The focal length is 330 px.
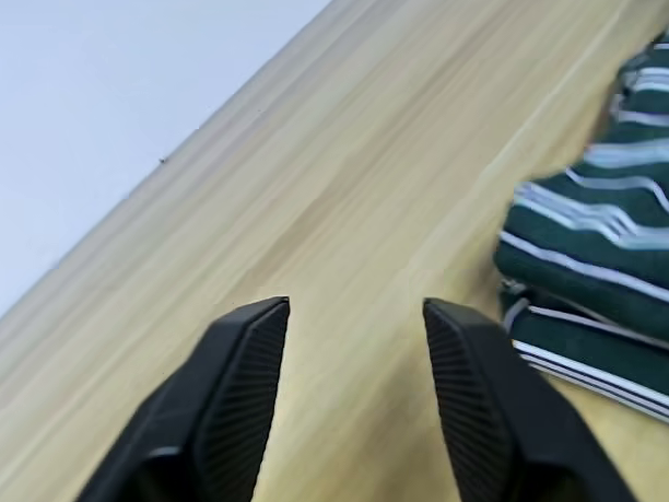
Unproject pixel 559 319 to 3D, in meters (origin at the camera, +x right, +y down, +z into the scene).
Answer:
(0.091, 0.028, 0.130)

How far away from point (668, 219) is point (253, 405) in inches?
6.50

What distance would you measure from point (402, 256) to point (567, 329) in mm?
98

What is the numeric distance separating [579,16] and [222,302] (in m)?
0.37

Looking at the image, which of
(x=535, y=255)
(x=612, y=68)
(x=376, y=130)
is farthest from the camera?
(x=376, y=130)

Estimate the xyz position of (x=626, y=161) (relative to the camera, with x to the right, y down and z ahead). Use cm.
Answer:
(13.5, -4.1, 15.1)

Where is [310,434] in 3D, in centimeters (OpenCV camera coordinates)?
(-1.2, 9.3, 16.1)

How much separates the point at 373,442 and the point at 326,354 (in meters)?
0.06

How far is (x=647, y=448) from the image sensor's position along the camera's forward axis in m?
0.10

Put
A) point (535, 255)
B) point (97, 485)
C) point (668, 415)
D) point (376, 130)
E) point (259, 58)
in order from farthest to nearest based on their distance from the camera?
point (259, 58), point (376, 130), point (535, 255), point (668, 415), point (97, 485)

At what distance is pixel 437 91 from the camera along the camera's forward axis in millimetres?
309

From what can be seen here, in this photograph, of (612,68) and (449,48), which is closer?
(612,68)

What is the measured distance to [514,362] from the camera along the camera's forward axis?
2.40 inches

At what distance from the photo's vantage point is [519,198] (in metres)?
0.16

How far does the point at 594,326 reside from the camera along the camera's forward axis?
4.87 inches

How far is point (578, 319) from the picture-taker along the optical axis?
127 mm

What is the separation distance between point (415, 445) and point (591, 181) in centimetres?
14.4

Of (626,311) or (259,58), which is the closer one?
(626,311)

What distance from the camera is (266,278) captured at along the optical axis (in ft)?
0.85

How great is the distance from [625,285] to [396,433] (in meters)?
0.11

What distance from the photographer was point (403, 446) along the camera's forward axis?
0.453 ft

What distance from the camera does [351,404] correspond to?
0.16m

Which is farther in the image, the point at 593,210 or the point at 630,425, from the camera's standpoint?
the point at 593,210
